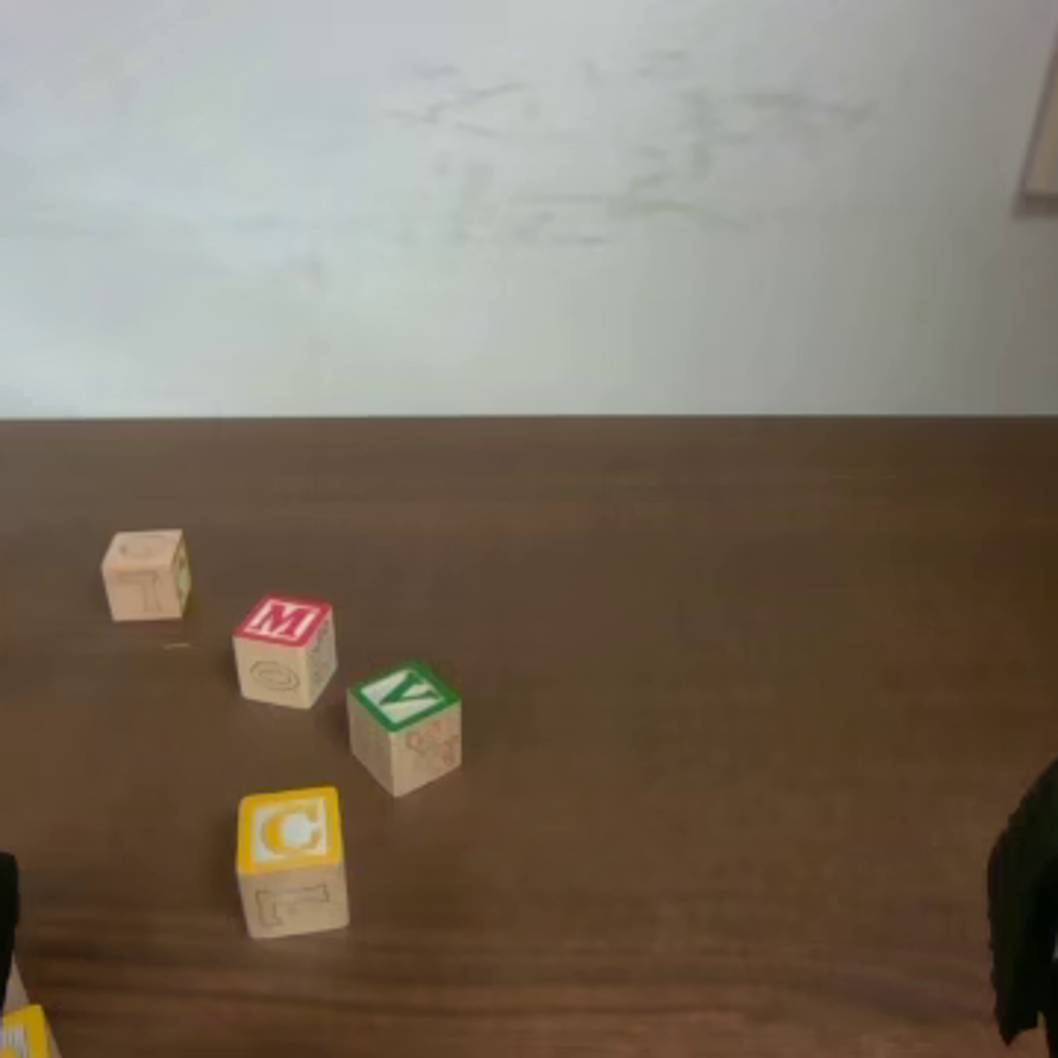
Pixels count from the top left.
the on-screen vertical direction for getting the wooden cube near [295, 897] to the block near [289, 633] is up
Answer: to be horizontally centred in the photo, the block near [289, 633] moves right.
